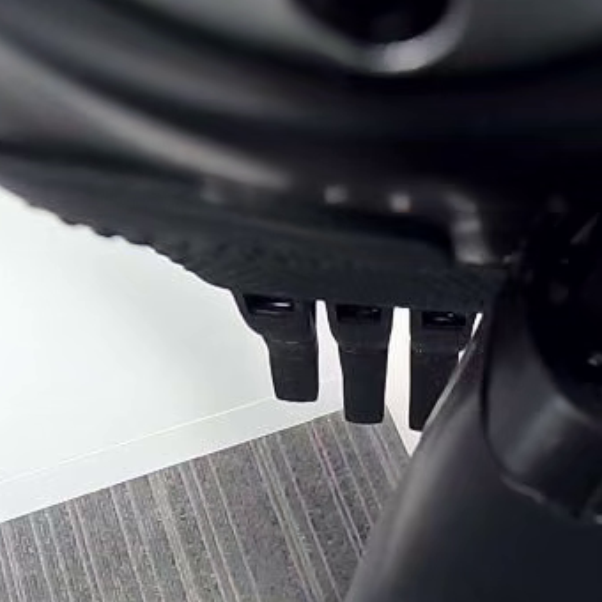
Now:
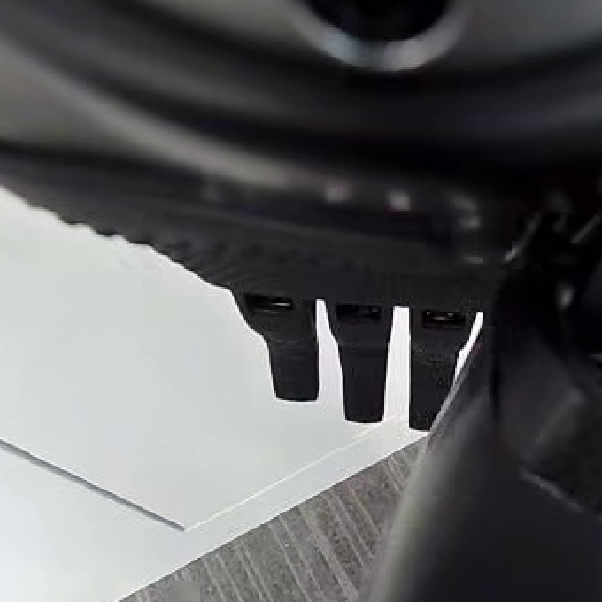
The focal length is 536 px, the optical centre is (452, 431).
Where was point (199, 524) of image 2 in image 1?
[16, 479]
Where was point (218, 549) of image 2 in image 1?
[48, 509]
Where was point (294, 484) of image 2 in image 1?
[139, 451]
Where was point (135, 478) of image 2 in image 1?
out of view
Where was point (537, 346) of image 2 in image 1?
on the gripper
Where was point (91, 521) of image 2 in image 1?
out of view
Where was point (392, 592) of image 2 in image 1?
on the gripper
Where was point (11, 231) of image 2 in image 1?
out of view
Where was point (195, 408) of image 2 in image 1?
out of view
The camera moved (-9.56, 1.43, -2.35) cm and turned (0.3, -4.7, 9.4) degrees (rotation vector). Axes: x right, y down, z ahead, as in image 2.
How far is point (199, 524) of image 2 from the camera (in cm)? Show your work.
Match in image 1: (16, 479)
Lens distortion: small
With the camera's turn undone = (16, 479) rotated by (-0.3, 4.7, -9.4) degrees = (97, 542)
Disparity in x = 97 − 199 = -102 px
Pixels from centre = 97 − 452 = -355 px
Depth = (focal length × move right − pixels from centre × move ahead) / disparity = (536 × (-9.56) − (-355) × (-2.35)) / (-102) = (-5124.16 − 834.25) / (-102) = -5958.41 / (-102) = 58.4 cm
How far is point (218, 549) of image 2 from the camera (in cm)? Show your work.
Match in image 1: (48, 509)
Lens distortion: small
With the camera's turn undone = (48, 509) rotated by (-0.3, 4.7, -9.4) degrees = (130, 566)
Disparity in x = 130 − 218 = -88 px
Pixels from centre = 130 − 452 = -322 px
Depth = (focal length × move right − pixels from centre × move ahead) / disparity = (536 × (-9.56) − (-322) × (-2.35)) / (-88) = (-5124.16 − 756.7) / (-88) = -5880.86 / (-88) = 66.8 cm
